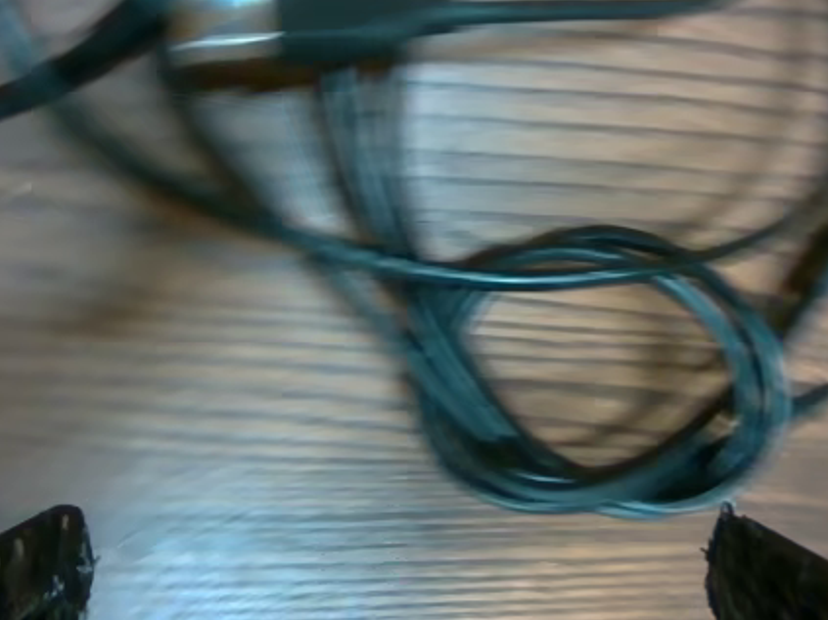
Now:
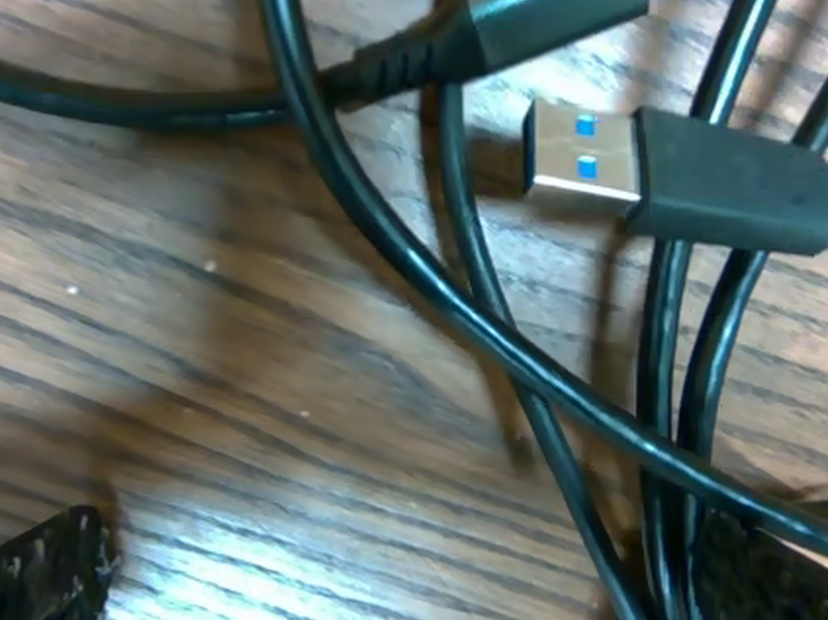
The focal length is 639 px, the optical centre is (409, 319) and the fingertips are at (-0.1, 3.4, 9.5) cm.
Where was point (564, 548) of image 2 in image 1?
[355, 333]
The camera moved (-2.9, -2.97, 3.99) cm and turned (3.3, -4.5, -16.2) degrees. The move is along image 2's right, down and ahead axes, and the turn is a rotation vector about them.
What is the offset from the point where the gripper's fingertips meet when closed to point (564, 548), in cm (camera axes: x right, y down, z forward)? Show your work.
Same point in image 1: (355, 333)
Lens distortion: small
With the camera's turn undone = (355, 333) rotated by (-3.3, 4.5, 16.2) degrees = (398, 361)
Parallax in y = 361 − 548 = -187 px
Pixels from centre = 361 − 319 = 42 px
Depth = (focal length × move down − pixels from centre × move ahead) ÷ parallax = (639 × (-2.97) − 42 × 3.99) ÷ (-187) = (-1897.83 − 167.58) ÷ (-187) = -2065.41 ÷ (-187) = 11.0 cm
Right of the camera = (x − centre x) × depth ÷ focal length = (564 − 409) × 11.0 ÷ 639 = 2.7 cm
Down from the camera = (y − centre y) × depth ÷ focal length = (548 − 319) × 11.0 ÷ 639 = 3.9 cm
From the fingertips = (right, down, depth) − fingertips = (2.7, 3.9, 11.0) − (-0.1, 3.4, 9.5) = (2.8, 0.5, 1.5) cm
Would the fingertips close on that exact spot? maybe
